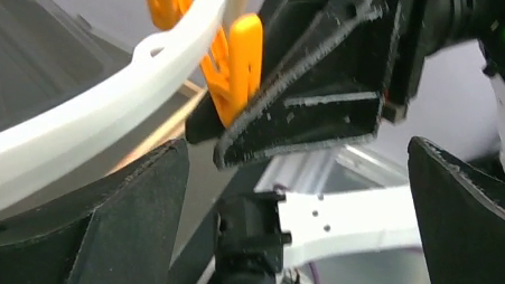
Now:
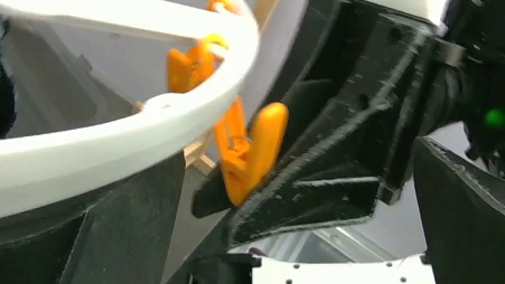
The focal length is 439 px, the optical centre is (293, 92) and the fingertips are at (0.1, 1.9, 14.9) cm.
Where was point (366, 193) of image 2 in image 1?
[368, 113]
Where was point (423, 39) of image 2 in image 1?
out of view
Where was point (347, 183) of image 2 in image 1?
[343, 102]
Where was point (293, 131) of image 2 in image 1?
[281, 49]
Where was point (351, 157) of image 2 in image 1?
[348, 75]
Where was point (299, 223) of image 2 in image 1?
[295, 143]
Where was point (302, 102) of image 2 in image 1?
[292, 22]
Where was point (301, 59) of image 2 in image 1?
out of view
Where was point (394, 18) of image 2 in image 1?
out of view
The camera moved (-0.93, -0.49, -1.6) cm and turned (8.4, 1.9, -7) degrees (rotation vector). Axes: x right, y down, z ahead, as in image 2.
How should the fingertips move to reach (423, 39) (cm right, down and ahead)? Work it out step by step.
Match in image 1: out of view, so can't triangulate
Estimated depth ≈ 19.0 cm
Right of the camera = (x - centre x) × depth / focal length = (423 - 293) × 19.0 / 439 = 5.6 cm
Down from the camera = (y - centre y) × depth / focal length = (39 - 92) × 19.0 / 439 = -2.3 cm
Offset = (right, down, depth) - fingertips = (5.6, -2.3, 19.0) - (0.1, 1.9, 14.9) = (5.5, -4.2, 4.1) cm
Between the fingers? no
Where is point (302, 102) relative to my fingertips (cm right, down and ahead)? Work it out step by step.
Match in image 1: (292, 22)
Lens distortion: small
Without the rotation = (292, 22) rotated by (-8.4, -1.9, 7) degrees = (282, 86)
Parallax in x = 282 - 302 = -20 px
Pixels from centre = 282 - 293 = -11 px
Depth = (focal length × move right - pixels from centre × move ahead) / parallax = (439 × (-0.93) - (-11) × (-1.6)) / (-20) = (-408.27 - 17.6) / (-20) = -425.87 / (-20) = 21.3 cm
Right of the camera = (x - centre x) × depth / focal length = (302 - 293) × 21.3 / 439 = 0.4 cm
Down from the camera = (y - centre y) × depth / focal length = (102 - 92) × 21.3 / 439 = 0.5 cm
Offset = (right, down, depth) - fingertips = (0.4, 0.5, 21.3) - (0.1, 1.9, 14.9) = (0.3, -1.4, 6.4) cm
Between the fingers? no
